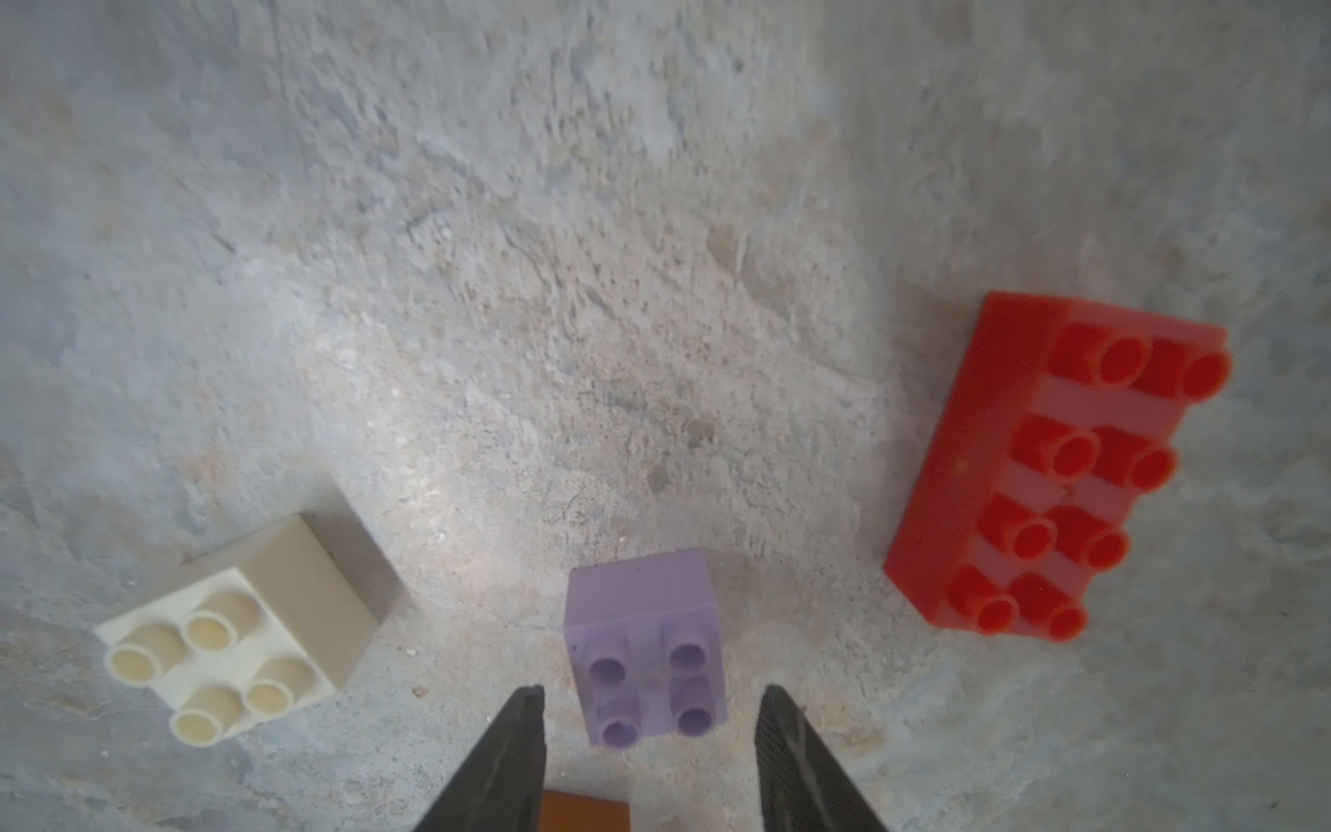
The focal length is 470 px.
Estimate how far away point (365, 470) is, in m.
0.100
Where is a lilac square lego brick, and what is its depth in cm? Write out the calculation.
Position in the image: (642, 649)
Edge pixels: (571, 663), (720, 638)
Span in pixels = sqrt((720 - 571)^2 + (663 - 638)^2) = 151 px
Actual span ≈ 3.1 cm
Depth = focal length * actual span / span in pixels = 470 * 3.1 / 151 = 9.6 cm
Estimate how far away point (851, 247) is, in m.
0.092
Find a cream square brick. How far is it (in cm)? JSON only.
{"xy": [236, 634], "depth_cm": 8.6}
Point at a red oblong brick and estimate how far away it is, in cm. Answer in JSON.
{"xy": [1050, 468], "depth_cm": 8.5}
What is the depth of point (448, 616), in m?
0.114
